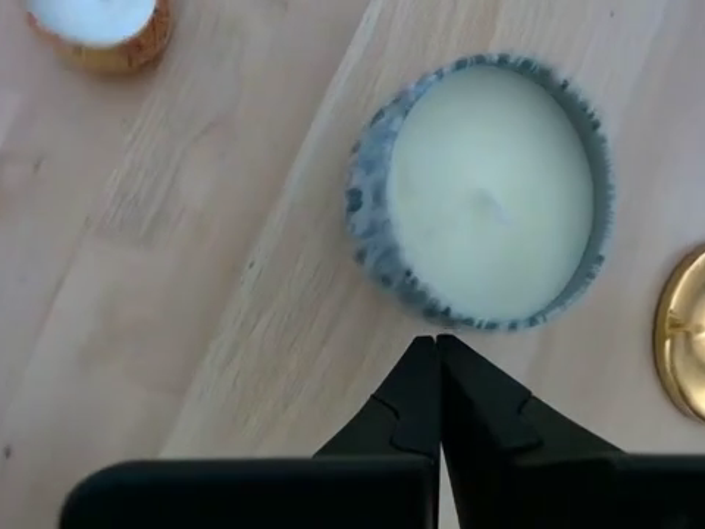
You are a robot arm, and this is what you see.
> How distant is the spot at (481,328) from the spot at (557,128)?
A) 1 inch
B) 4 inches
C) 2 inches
C
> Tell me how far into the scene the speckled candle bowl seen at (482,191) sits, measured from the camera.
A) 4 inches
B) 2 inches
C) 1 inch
A
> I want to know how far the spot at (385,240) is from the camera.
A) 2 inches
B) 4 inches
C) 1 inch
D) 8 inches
B
